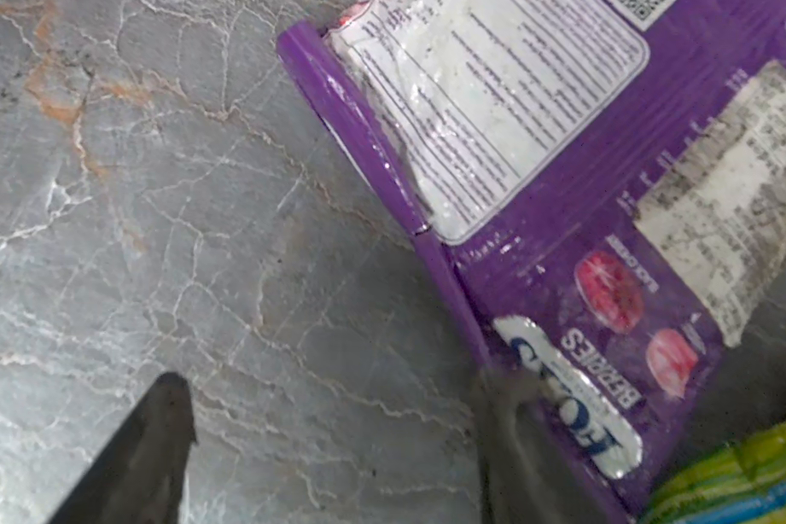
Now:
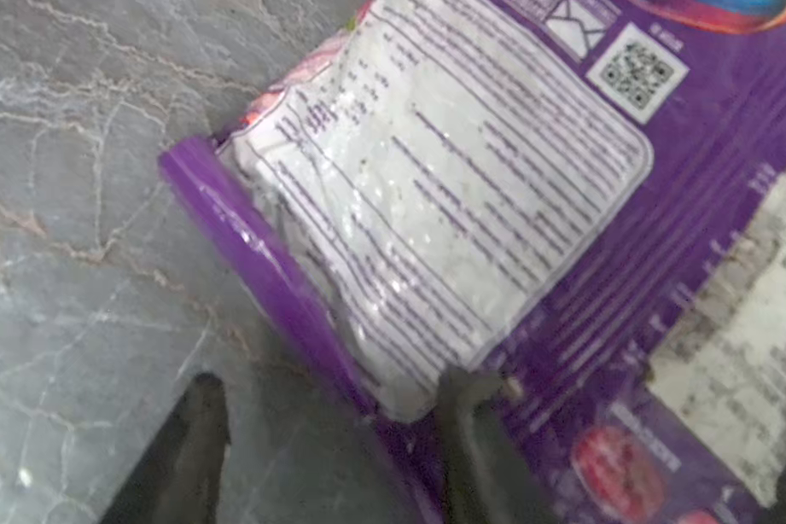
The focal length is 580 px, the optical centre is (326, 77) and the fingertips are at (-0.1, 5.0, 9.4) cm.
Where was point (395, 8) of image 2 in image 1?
out of view
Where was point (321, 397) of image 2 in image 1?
[382, 239]
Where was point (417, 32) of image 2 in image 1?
out of view
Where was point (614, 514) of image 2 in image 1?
[605, 321]
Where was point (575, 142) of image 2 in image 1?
[590, 41]
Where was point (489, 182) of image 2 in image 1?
[523, 66]
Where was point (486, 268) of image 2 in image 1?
[517, 129]
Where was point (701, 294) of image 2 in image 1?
[680, 160]
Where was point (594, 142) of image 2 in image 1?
[604, 42]
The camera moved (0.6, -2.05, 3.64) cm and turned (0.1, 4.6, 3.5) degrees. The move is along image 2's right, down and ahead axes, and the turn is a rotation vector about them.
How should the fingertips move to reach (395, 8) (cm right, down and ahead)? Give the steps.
Same point in image 1: out of view, so can't triangulate
Estimated depth ≈ 10.9 cm
Right of the camera = (x - centre x) · depth / focal length = (395 - 326) · 10.9 / 580 = 1.3 cm
Down from the camera = (y - centre y) · depth / focal length = (8 - 77) · 10.9 / 580 = -1.3 cm
From the fingertips = (right, down, depth) - fingertips = (1.3, -1.3, 10.9) - (-0.1, 5.0, 9.4) = (1.4, -6.3, 1.5) cm
Between the fingers? no
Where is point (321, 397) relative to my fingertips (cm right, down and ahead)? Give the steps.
Same point in image 1: (382, 239)
Lens distortion: small
Corrected for the turn = (382, 239) rotated by (-0.1, -4.6, -3.5) degrees = (345, 237)
Shift in y = 237 - 397 = -160 px
Pixels from centre = 237 - 77 = 160 px
Depth = (focal length · move down - pixels from centre · move ahead) / shift = (580 · (-2.05) - 160 · 3.64) / (-160) = (-1189 - 582.4) / (-160) = -1771.4 / (-160) = 11.1 cm
Right of the camera ≈ -0.1 cm
Down from the camera ≈ 5.8 cm
From the fingertips = (right, down, depth) - fingertips = (-0.1, 5.8, 11.1) - (-0.1, 5.0, 9.4) = (0.0, 0.8, 1.7) cm
Between the fingers? maybe
